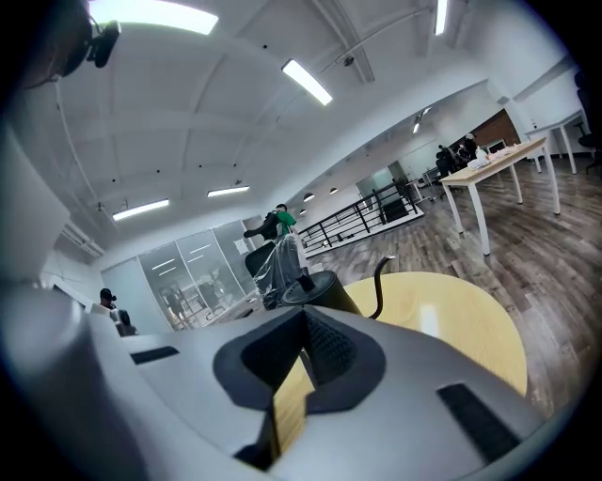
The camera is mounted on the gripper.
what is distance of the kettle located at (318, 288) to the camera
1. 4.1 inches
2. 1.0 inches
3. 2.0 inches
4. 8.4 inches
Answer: 4.
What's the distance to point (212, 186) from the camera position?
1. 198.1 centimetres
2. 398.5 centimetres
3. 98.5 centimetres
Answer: 2.
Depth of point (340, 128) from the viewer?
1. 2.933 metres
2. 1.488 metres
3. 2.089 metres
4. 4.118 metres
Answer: 1.
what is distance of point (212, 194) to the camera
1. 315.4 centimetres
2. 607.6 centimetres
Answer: 1.
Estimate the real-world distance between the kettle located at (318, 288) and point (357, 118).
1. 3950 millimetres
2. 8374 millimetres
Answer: 1.
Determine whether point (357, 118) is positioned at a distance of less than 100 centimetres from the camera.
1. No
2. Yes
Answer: 1.
